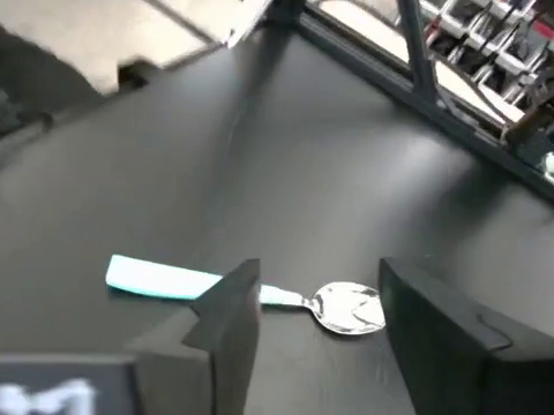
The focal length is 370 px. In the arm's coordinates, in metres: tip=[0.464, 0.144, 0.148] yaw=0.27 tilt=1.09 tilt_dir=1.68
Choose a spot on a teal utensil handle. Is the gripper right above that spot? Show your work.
Teal utensil handle: pixel (139, 277)
Where the gripper would land: (225, 398)
Error right in the picture ~ -0.064 m
Error up in the picture ~ 0.059 m
Picture right, in the arm's axes = (cos(yaw), sin(yaw)) = (cos(0.27), sin(0.27)) = (0.964, 0.267)
Picture up, in the arm's axes = (-sin(yaw), cos(yaw)) = (-0.267, 0.964)
Move = error right * picture right + error up * picture up = -0.064 * (0.964, 0.267) + 0.059 * (-0.267, 0.964) = (-0.077, 0.040) m
New position = tip + move = (0.464, 0.144) + (-0.077, 0.040) = (0.387, 0.184) m
Length of the move = sqrt((-0.077)**2 + 0.040**2) = 0.087 m
Lined up (within 0.02 m)? 0.087 >= 0.02, so no
